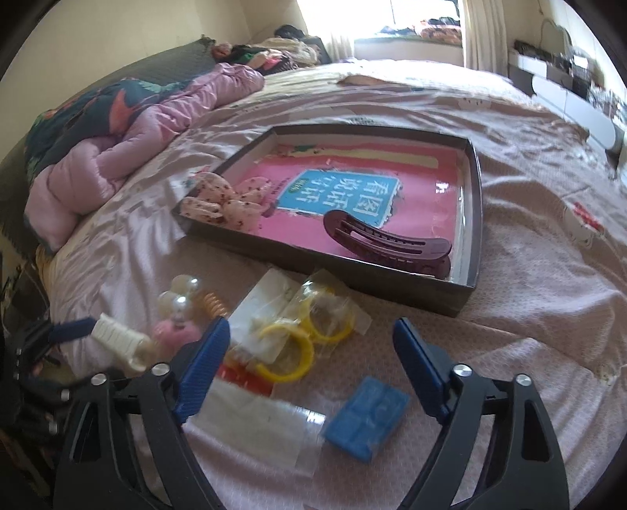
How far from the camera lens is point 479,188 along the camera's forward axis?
16.6 centimetres

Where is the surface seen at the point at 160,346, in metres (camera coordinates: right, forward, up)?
(-0.112, 0.144, -0.066)

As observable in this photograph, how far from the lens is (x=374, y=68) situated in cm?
89.3

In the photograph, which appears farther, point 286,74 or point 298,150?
point 286,74

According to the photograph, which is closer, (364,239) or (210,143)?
(364,239)

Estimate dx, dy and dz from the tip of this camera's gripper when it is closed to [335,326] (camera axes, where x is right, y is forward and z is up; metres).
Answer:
(0.014, 0.017, -0.006)

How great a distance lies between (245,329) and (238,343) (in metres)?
0.010

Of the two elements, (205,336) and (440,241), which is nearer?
(205,336)

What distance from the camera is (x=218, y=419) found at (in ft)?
0.388

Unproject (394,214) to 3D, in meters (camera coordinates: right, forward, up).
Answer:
(0.078, 0.214, 0.040)

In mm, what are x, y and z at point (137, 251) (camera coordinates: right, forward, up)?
(-228, 256, 8)

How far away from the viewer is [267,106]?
0.568 metres

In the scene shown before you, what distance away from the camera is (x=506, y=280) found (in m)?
0.144

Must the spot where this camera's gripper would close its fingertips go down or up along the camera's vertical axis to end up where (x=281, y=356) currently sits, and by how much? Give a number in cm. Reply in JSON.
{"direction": "down", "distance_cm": 2.3}

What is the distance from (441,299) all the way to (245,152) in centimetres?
31.8

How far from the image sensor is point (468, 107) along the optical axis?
1.213 feet

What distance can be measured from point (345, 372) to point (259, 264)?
118 millimetres

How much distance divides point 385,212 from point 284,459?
213 millimetres

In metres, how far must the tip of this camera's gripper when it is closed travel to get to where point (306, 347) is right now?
0.018

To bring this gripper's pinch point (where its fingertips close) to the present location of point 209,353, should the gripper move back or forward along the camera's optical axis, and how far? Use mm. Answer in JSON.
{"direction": "back", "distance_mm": 42}

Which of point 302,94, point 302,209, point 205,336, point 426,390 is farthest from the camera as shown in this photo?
point 302,94

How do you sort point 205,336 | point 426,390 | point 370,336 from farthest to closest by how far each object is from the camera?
point 370,336 → point 205,336 → point 426,390

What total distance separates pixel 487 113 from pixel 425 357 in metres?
0.556

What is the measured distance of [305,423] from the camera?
0.104 meters

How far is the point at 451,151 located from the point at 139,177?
72.4cm

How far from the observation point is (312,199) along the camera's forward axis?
0.820 feet

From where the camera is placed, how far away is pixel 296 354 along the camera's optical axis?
136 millimetres
